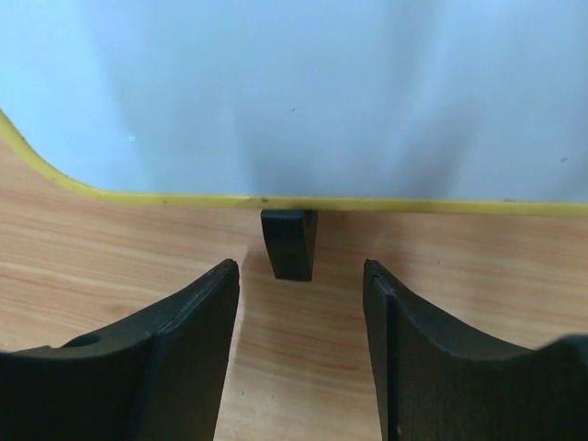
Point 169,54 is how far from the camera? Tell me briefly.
The z-distance from the camera to point 169,54 is 9.3 centimeters.
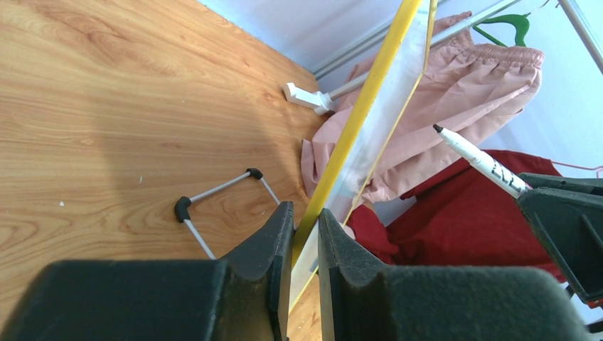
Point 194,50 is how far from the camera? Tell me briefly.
The z-distance from the camera to point 194,50 is 40.9 centimeters.
